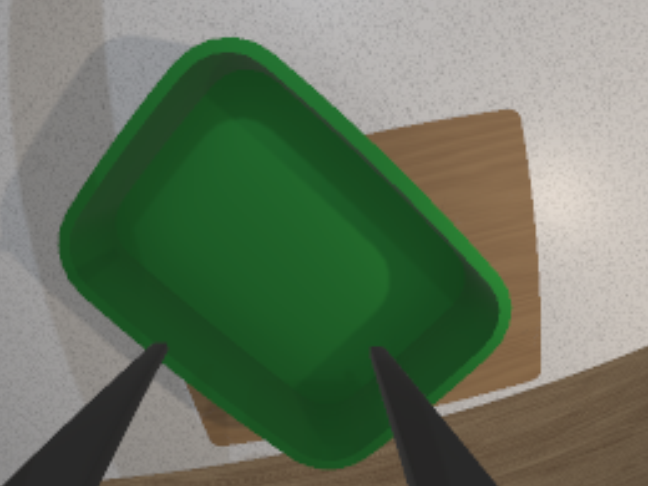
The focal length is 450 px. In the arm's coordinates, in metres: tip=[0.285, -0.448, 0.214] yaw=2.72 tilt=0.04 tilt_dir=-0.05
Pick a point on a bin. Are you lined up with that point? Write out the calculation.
Bin: pixel (277, 255)
Spot straight below the gripper: (289, 250)
Gap right in the picture ≈ -0.008 m
Gap up in the picture ≈ -0.005 m
Picture right, in the arm's axes = (cos(yaw), sin(yaw)) = (cos(2.72), sin(2.72)) = (-0.912, 0.409)
Picture up, in the arm's axes = (-sin(yaw), cos(yaw)) = (-0.409, -0.912)
Move = gap right × picture right + gap up × picture up = -0.008 × (-0.912, 0.409) + (-0.005) × (-0.409, -0.912) = (0.009, 0.001) m
New position = tip + move = (0.285, -0.448) + (0.009, 0.001) = (0.294, -0.447) m
Distance to move = √(0.009² + 0.001²) = 0.009 m
Lined up (within 0.02 m)? 0.009 < 0.02, so yes
